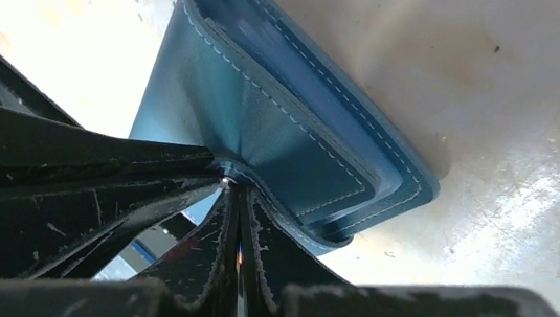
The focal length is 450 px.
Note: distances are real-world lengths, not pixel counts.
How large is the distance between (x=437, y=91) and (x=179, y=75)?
2.76 inches

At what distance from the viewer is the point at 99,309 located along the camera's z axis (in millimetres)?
32

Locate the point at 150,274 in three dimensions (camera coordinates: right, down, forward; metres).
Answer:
(-0.023, 0.020, 0.078)

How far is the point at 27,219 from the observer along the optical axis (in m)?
0.082

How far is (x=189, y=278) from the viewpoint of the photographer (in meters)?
0.075

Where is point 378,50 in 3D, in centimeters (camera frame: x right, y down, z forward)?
(2.2, -2.4, 10.1)

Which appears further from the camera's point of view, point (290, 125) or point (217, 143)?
point (217, 143)

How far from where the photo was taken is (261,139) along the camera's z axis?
12.4cm

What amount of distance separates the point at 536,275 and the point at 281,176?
68 mm

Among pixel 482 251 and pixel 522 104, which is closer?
pixel 522 104

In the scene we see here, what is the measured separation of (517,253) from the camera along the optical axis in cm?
11.4

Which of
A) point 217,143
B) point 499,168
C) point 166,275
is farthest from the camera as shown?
point 217,143

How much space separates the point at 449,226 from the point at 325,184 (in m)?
0.035

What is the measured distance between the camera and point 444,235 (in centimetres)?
12.7

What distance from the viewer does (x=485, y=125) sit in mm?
97

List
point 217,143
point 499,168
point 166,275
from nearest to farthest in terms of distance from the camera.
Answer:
point 166,275 < point 499,168 < point 217,143

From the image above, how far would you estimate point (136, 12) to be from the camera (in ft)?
0.495

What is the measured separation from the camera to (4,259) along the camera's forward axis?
0.075 metres

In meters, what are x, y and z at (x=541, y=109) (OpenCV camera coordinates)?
(0.049, -0.009, 0.087)

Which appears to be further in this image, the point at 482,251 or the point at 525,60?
the point at 482,251

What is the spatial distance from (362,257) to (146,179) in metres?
0.082

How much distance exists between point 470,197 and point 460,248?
2.1 centimetres

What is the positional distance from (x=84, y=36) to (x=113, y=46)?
0.069 feet
